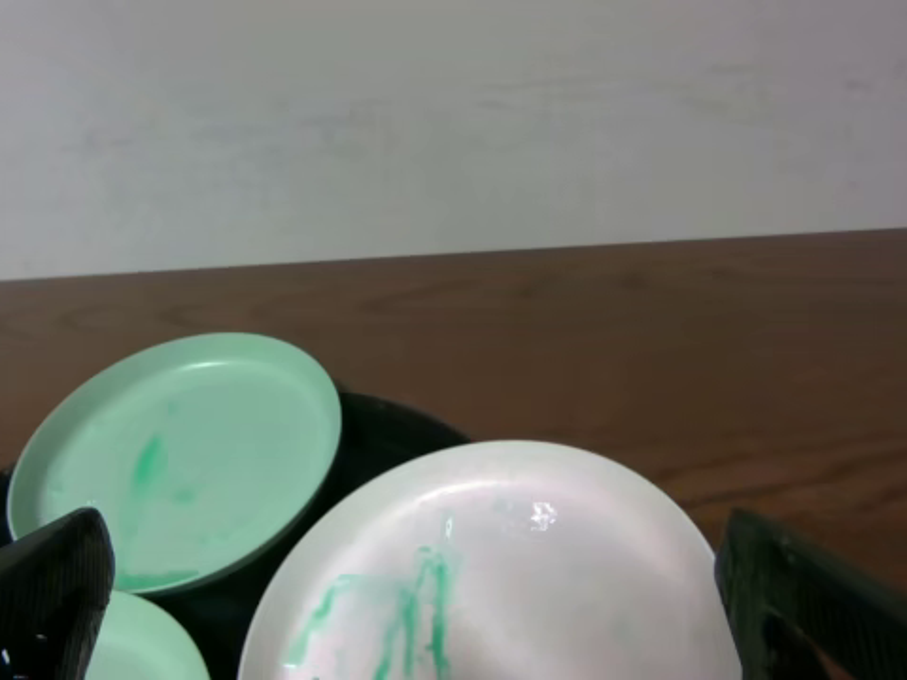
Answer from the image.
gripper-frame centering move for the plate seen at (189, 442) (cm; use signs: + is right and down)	-12.8, 13.5
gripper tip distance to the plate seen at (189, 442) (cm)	29.5
